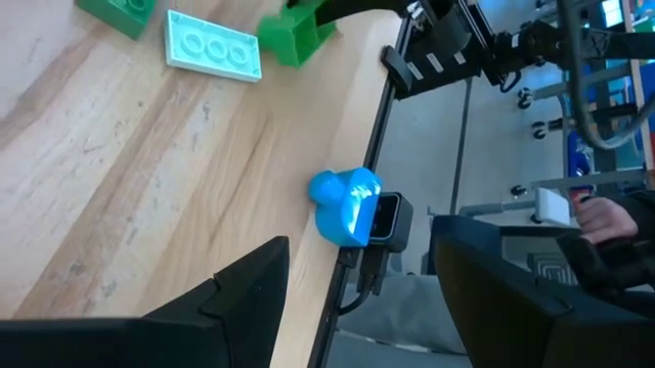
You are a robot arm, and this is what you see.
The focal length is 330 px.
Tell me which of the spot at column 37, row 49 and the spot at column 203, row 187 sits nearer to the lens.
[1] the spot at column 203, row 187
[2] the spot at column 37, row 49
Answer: [2]
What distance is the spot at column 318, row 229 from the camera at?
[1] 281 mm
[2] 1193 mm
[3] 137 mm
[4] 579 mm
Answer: [1]
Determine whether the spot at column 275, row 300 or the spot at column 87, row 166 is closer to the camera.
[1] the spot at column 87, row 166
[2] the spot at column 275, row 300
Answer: [2]
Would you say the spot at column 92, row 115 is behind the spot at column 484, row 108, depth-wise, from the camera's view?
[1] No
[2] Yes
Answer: [1]
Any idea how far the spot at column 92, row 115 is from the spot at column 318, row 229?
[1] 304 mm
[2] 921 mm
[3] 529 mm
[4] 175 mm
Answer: [4]
